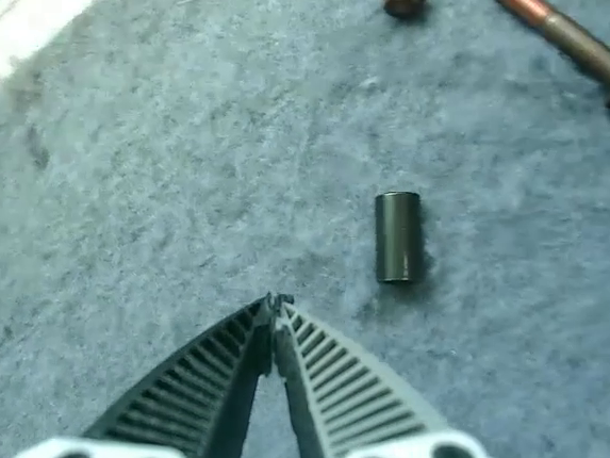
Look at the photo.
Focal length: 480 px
The range from the camera to the loose sleeve at (398, 236) is 18.5 cm.
Along the camera's viewing axis, the carpet at (113, 193) is 24.9 cm out.
The scene depth at the point at (162, 193) is 23.9 cm.
The camera sees the point at (577, 345) at a depth of 17.5 cm.
Going straight from the carpet at (113, 193) to the point at (577, 345) covers 22.0 cm.
Relative to the camera, the point at (485, 90) sits at a depth of 19.6 cm.
As for the point at (238, 168) and the point at (186, 422), the farther away is the point at (238, 168).
Out of the point at (379, 369) and the point at (490, 154), closest to the camera is the point at (379, 369).
